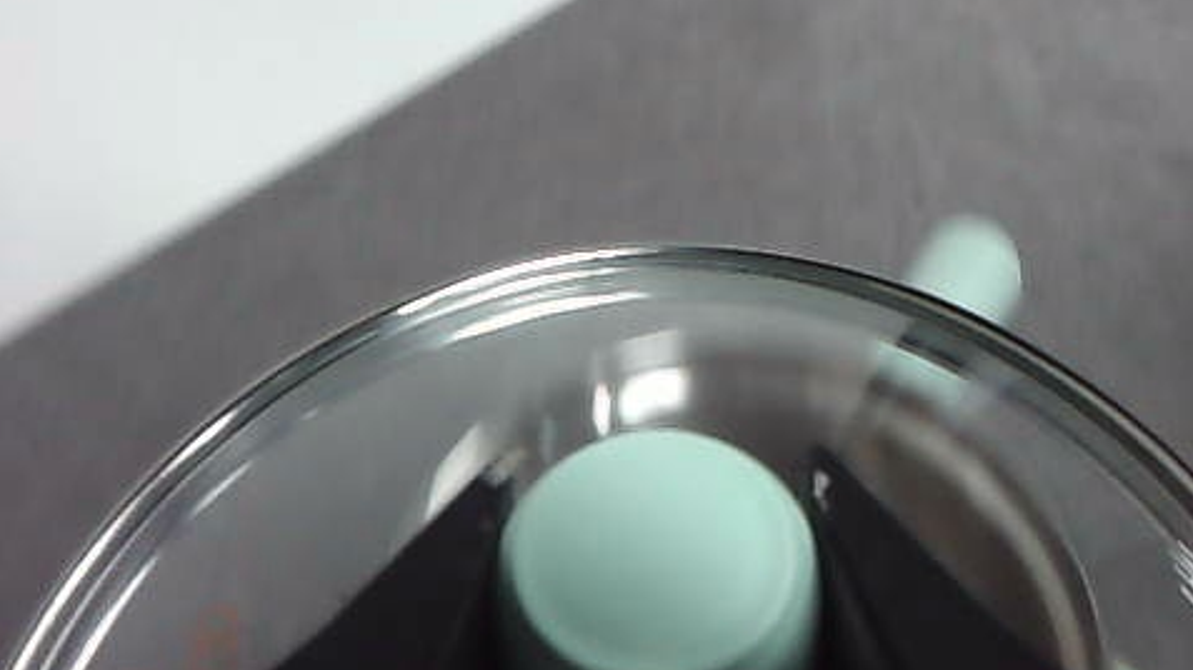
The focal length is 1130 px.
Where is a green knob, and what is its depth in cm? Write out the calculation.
Location: (656, 558)
Edge pixels: (501, 613), (816, 613)
Apparent size = 816 - 501 = 315 px
Real size ≈ 2.8 cm
Distance = focal length × real size / apparent size = 1130 × 2.8 / 315 = 10.0 cm
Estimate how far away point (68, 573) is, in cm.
15.4
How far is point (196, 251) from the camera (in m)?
0.57
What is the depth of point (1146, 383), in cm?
46.0
